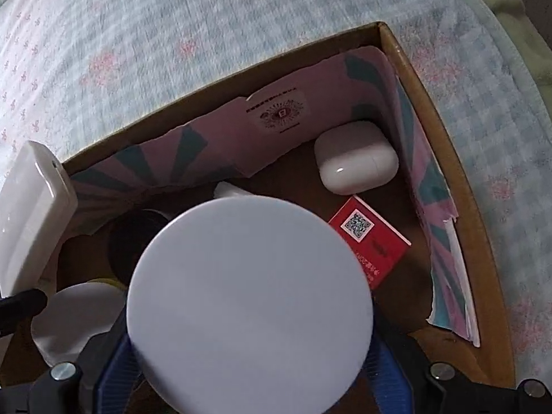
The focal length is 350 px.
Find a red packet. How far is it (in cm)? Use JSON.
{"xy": [378, 246], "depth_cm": 16.7}
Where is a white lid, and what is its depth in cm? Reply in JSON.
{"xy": [250, 302], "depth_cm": 8.8}
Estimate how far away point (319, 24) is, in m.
0.231
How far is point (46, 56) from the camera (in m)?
0.339
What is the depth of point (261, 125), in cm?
17.6
